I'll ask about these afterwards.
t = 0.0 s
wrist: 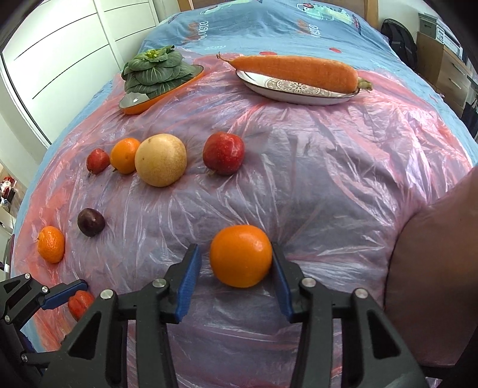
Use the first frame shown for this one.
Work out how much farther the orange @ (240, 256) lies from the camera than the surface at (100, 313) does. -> 0.043 meters.
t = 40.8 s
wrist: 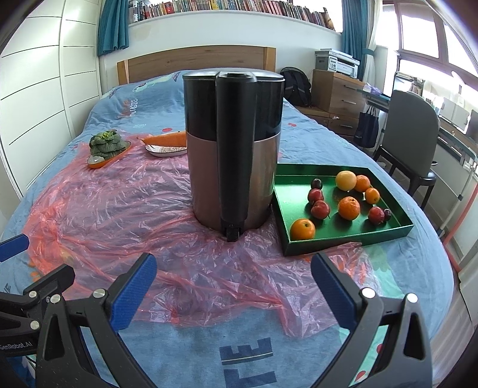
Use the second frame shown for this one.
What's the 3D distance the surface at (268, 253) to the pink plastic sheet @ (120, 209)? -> 0.290 meters.
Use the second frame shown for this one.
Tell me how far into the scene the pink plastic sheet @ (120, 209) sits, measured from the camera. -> 0.316 meters.
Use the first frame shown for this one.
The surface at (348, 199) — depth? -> 0.110 meters.
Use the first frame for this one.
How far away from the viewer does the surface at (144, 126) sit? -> 0.206 meters.
